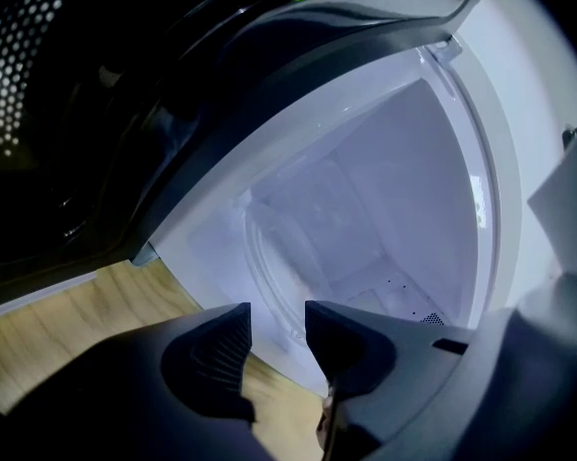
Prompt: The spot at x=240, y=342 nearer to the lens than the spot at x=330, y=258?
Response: Yes

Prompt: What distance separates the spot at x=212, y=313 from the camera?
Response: It's roughly 0.070 metres from the lens.

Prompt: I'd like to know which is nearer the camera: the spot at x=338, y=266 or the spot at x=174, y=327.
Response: The spot at x=174, y=327, by the look of it.

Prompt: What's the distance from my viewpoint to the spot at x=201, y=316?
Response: 0.064 metres.

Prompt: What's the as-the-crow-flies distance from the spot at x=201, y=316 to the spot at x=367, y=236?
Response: approx 0.353 metres

